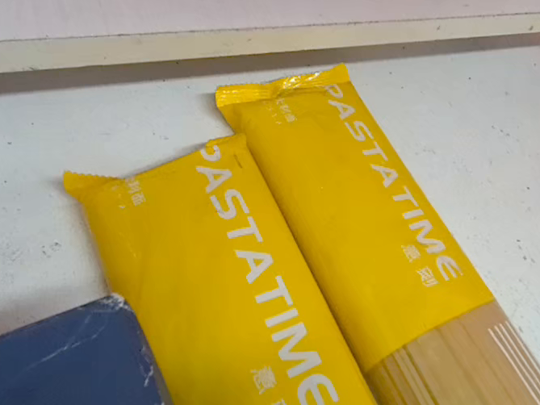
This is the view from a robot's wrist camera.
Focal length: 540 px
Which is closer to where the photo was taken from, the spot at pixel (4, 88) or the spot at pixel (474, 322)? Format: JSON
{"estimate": "spot at pixel (474, 322)"}
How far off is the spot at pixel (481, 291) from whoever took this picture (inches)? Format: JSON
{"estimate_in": 10.2}
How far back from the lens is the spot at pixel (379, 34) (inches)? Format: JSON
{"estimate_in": 11.7}
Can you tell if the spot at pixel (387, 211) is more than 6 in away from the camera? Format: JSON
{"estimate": true}
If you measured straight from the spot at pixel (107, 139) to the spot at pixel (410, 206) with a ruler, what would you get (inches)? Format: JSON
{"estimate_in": 6.3}
